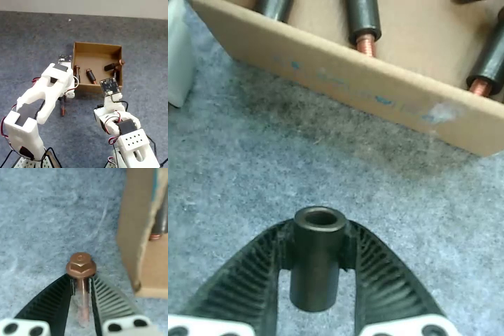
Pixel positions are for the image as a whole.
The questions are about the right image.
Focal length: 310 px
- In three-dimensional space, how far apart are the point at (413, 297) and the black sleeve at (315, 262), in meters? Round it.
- That's roughly 0.04 meters.
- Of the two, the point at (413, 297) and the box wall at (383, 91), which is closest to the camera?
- The closer one is the point at (413, 297).
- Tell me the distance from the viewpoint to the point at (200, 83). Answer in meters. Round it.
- Looks like 0.17 meters.
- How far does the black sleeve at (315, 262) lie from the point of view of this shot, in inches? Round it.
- That's 4 inches.
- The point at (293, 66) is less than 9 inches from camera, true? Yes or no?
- yes
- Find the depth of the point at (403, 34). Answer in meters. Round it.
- 0.17 meters, roughly.
